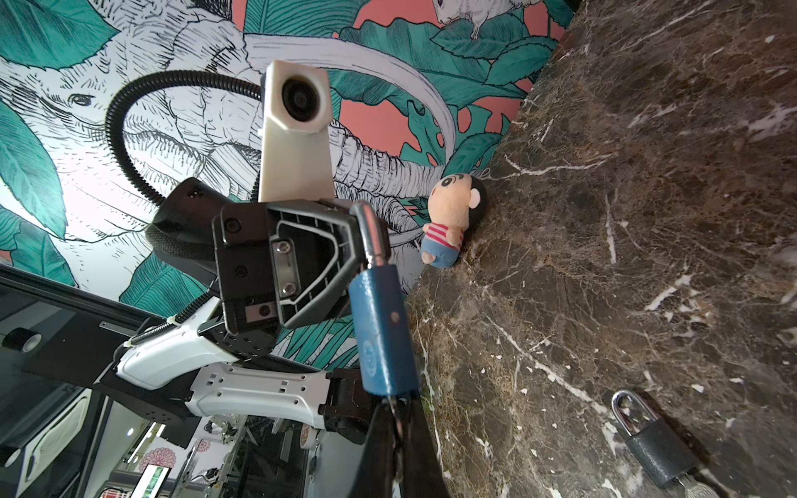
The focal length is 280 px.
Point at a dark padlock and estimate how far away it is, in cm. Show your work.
Position in the image: (665, 457)
Edge pixels: (630, 450), (665, 422)
Apparent size = √((665 - 630)² + (450 - 422)²) = 45 px
Actual size ≈ 3.1 cm
Distance from the camera = focal length · actual size / apparent size = 280 · 3.1 / 45 = 19.3 cm
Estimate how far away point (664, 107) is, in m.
0.30
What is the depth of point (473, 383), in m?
0.38
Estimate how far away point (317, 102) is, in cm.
16.6
